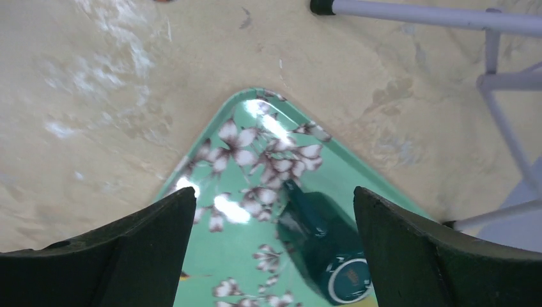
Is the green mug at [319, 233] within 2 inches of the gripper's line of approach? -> Nope.
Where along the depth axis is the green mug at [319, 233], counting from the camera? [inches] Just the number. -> 10.6
